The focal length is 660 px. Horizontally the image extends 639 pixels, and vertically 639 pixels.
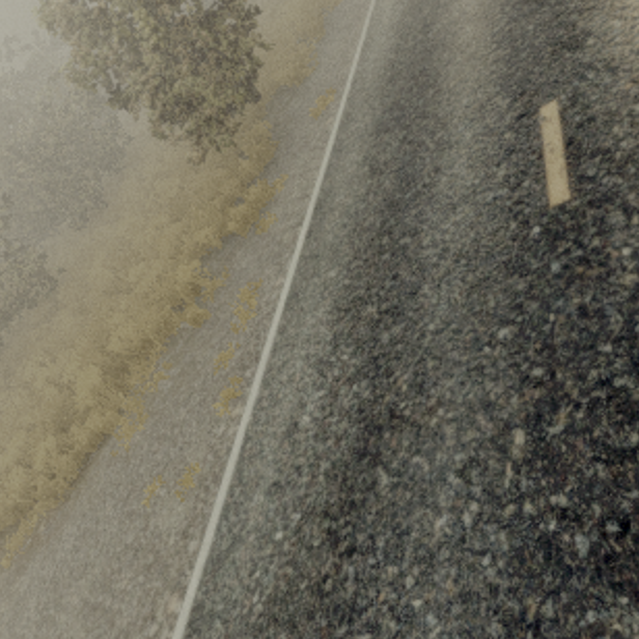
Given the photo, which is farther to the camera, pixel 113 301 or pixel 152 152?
pixel 152 152

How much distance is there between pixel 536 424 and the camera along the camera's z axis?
4.47 m

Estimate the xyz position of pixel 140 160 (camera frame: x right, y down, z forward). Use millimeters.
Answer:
(-6477, -5724, 22748)

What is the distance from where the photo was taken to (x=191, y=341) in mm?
9847

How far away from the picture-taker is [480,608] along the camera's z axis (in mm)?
4080

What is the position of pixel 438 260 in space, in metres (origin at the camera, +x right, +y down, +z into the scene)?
(1.06, -0.58, 6.21)

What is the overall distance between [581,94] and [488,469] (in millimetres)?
3653

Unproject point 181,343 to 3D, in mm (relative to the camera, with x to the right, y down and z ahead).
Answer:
(-2104, 299, 10082)

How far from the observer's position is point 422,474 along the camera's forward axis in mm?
4914

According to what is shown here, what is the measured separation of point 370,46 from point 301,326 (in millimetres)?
6893

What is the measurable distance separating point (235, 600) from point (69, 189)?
17778 millimetres

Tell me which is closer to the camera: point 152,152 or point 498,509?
point 498,509

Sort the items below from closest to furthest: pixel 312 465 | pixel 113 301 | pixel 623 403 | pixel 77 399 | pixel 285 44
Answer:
pixel 623 403
pixel 312 465
pixel 77 399
pixel 113 301
pixel 285 44

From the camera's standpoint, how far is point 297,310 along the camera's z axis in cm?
773

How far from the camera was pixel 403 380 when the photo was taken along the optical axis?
18.4 ft

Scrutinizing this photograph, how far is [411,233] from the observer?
6.82 m

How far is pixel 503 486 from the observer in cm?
440

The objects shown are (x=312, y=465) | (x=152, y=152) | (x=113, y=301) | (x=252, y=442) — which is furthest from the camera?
(x=152, y=152)

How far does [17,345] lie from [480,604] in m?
15.9

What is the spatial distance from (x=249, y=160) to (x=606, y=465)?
969cm

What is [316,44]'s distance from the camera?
51.5ft

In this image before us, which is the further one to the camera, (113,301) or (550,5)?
(113,301)

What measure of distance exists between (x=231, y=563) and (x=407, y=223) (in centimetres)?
358
